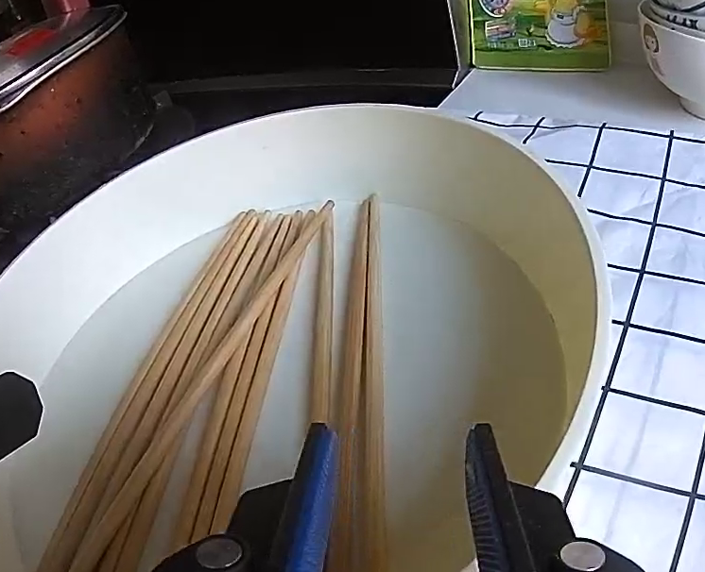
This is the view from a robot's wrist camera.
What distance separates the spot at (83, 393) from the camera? 27.2 centimeters
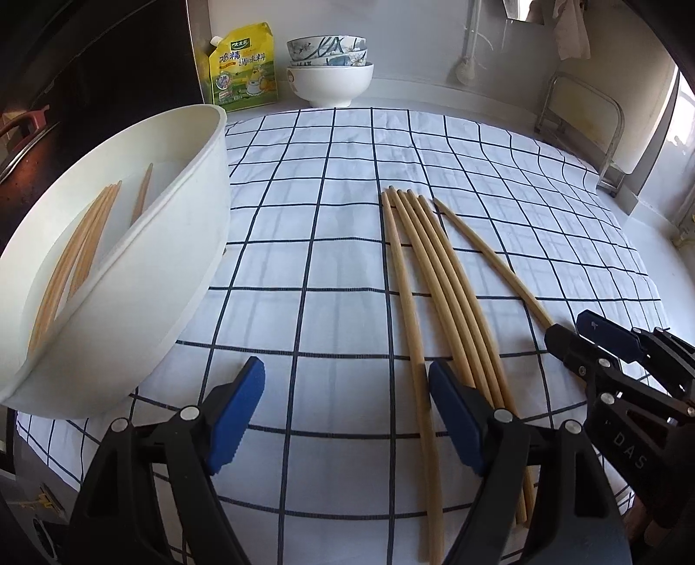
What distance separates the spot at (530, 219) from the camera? 19.9 centimeters
